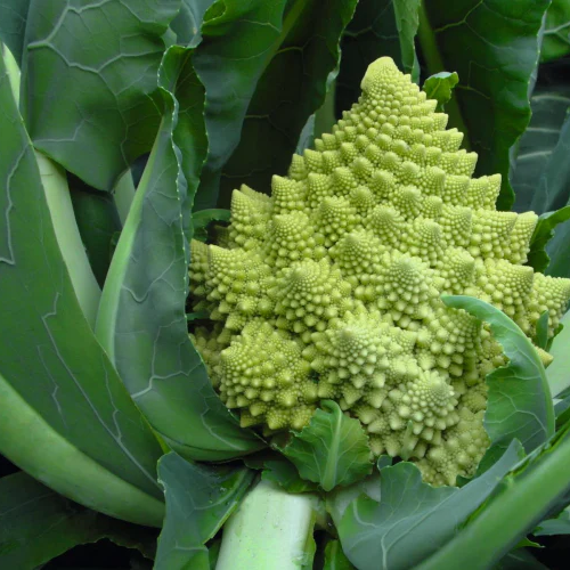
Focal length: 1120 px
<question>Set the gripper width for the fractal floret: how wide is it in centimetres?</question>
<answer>13</answer>
